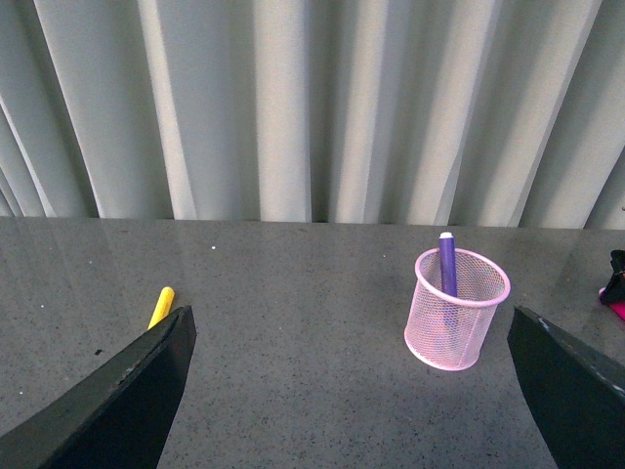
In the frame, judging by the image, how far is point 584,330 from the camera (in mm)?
462

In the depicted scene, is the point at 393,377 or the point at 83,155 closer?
the point at 393,377

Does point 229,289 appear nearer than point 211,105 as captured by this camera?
Yes

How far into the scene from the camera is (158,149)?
0.636 meters

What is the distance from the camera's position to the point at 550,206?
0.686 meters

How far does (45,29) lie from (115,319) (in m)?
0.367

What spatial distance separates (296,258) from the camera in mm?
573

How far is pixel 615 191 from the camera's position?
0.664m

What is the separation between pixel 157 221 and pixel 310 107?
0.315 metres

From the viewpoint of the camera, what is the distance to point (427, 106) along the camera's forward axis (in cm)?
58.4

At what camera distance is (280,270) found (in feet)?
1.784

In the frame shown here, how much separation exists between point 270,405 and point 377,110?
16.42 inches

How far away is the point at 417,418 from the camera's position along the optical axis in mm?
352

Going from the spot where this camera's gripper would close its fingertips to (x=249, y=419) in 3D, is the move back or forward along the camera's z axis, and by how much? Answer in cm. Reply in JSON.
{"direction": "forward", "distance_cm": 24.4}

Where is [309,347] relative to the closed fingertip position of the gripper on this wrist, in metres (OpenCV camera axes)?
(-0.013, 0.094, 0.321)

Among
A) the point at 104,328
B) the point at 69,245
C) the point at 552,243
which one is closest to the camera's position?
the point at 104,328

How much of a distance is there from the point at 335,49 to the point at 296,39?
74 millimetres

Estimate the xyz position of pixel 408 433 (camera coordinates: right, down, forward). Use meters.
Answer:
(0.084, 0.169, 0.339)

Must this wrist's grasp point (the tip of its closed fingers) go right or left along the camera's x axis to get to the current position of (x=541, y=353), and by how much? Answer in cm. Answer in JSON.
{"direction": "right", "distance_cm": 4.3}

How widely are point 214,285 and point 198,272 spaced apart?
0.040 m

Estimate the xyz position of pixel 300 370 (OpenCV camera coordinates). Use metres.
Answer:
(-0.012, 0.132, 0.395)

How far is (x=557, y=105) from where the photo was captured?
1.793ft

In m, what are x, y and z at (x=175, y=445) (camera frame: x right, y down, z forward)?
(-0.115, 0.171, 0.323)

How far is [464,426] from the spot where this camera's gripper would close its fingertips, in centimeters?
31.2

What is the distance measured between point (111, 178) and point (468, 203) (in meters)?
0.601

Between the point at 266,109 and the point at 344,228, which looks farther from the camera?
the point at 344,228

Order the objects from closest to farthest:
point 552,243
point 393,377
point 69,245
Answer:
point 393,377
point 69,245
point 552,243
